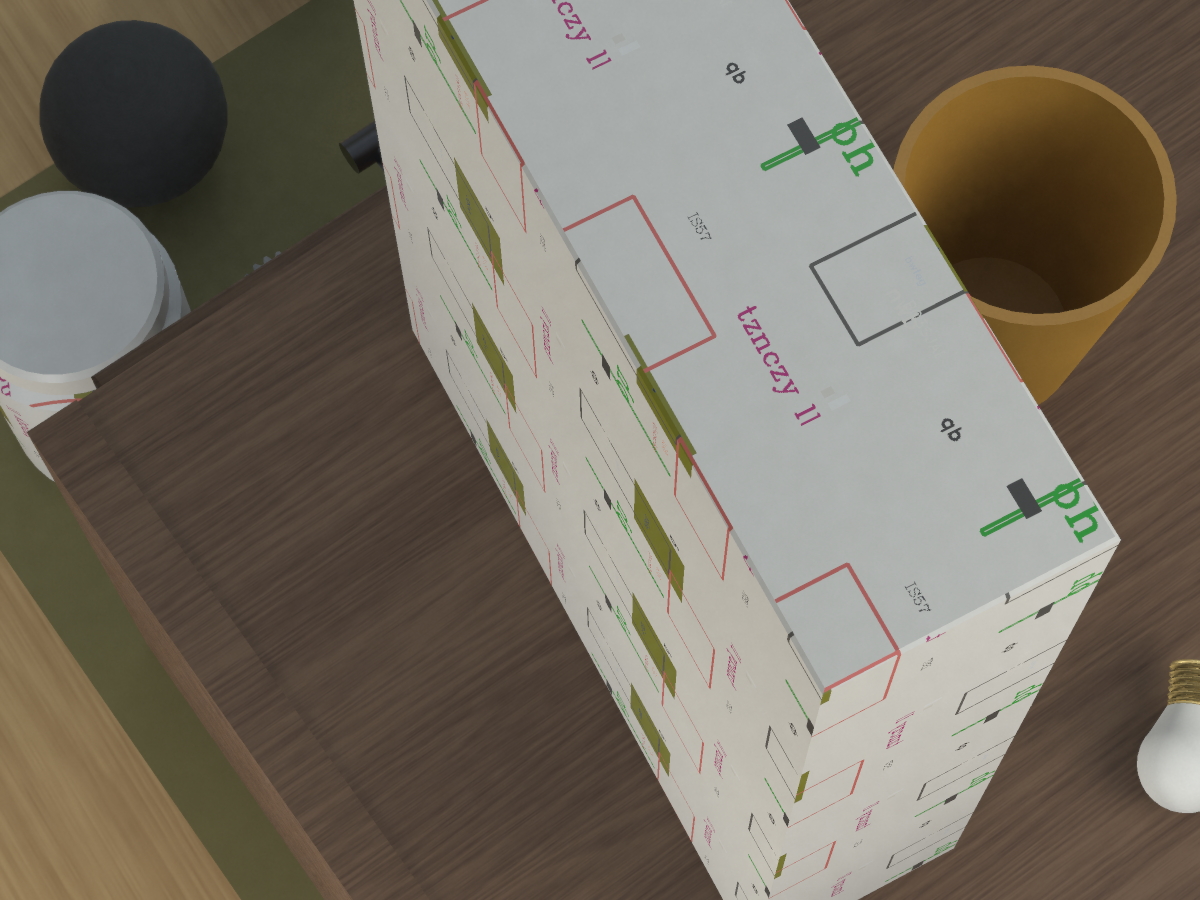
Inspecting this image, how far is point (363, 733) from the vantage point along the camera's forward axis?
76.6 cm

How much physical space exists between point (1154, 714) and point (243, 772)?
29.7cm

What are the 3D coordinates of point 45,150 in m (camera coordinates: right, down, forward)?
(-0.201, -0.109, 1.059)

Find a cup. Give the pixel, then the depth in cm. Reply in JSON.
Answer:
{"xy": [1041, 207], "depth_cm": 77.6}

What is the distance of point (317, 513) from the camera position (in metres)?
0.786

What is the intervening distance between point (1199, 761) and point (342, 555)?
0.756 ft

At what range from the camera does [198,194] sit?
1.052 meters

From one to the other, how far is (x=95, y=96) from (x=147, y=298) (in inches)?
4.34

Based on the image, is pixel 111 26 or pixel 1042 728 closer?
pixel 1042 728

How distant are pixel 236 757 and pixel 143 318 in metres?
0.142

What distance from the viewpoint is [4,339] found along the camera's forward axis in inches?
35.96

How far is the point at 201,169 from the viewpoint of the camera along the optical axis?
102.0cm

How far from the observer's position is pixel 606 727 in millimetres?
766

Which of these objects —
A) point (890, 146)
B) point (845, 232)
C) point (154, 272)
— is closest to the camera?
point (845, 232)

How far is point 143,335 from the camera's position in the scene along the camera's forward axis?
3.002 ft

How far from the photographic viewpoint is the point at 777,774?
1.896 feet

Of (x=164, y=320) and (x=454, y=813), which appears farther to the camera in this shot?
(x=164, y=320)

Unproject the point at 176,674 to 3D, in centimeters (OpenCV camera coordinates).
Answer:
(-13.3, 7.0, 91.3)
